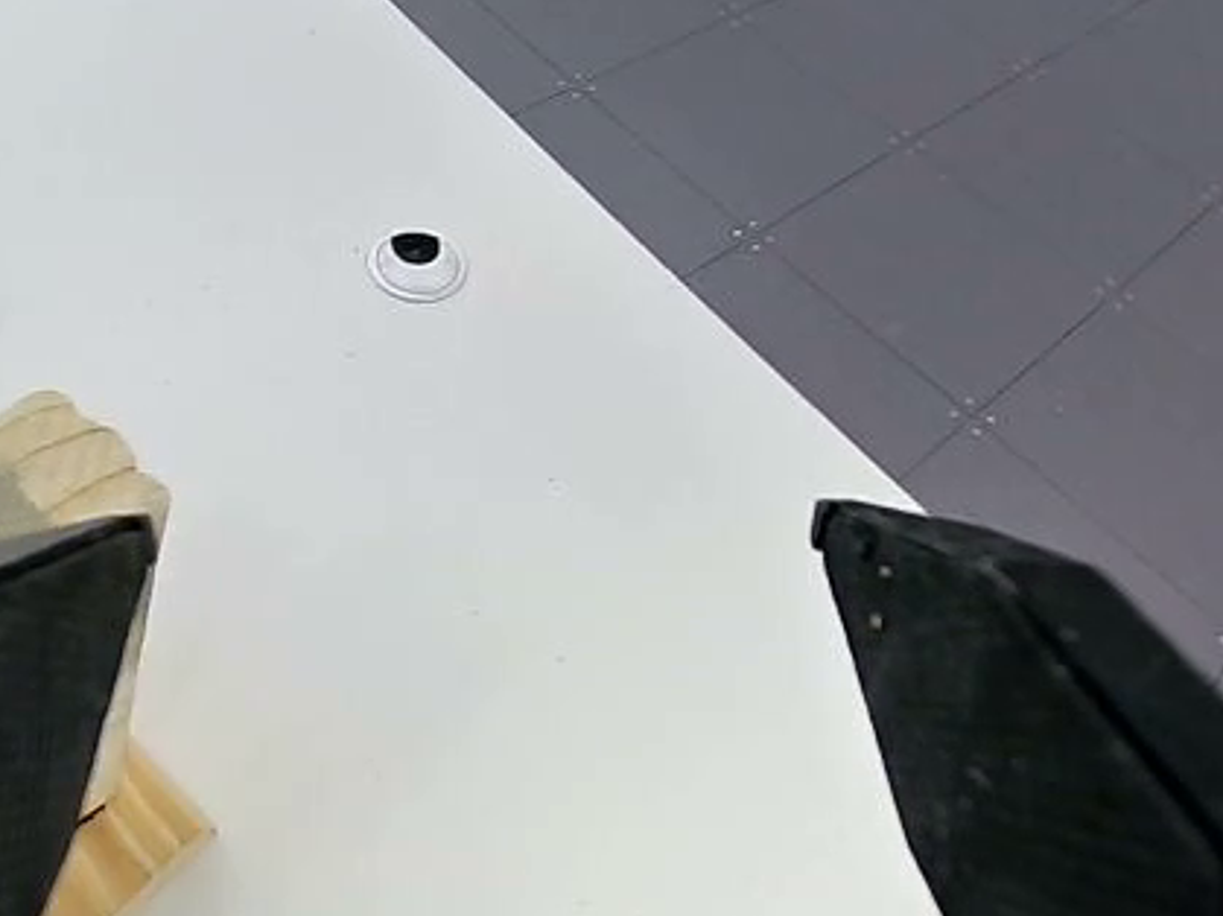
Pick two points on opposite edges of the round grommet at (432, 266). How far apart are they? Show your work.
Actual size ≈ 5.3 cm
Opposite edges: (372, 266), (465, 266)
Size in pixels = 465 - 372 = 93 px
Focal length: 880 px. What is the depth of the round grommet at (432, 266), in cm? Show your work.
Distance = focal length * actual size / size in pixels = 880 * 5.3 / 93 = 50.2 cm
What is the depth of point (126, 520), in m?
0.099
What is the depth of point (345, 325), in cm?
48.1
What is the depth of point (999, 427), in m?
1.333
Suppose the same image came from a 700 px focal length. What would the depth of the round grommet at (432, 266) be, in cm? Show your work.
Distance = focal length * actual size / size in pixels = 700 * 5.3 / 93 = 39.9 cm
